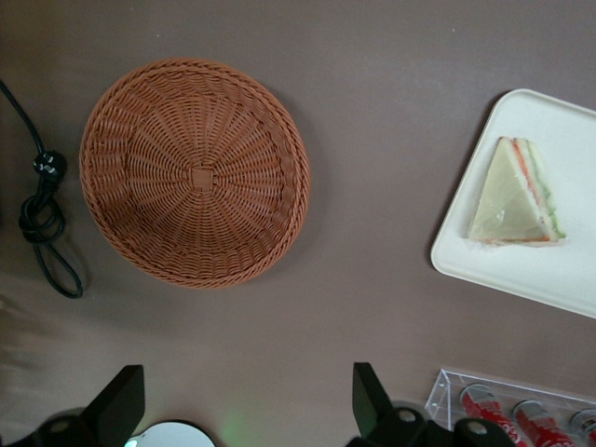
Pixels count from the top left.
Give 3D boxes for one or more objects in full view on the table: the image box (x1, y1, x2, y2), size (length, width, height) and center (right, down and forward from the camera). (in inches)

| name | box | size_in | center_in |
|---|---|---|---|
| brown wicker basket | [80, 59, 310, 288] | [11.1, 11.1, 2.2] | [-5.1, -2.3, 19.1] |

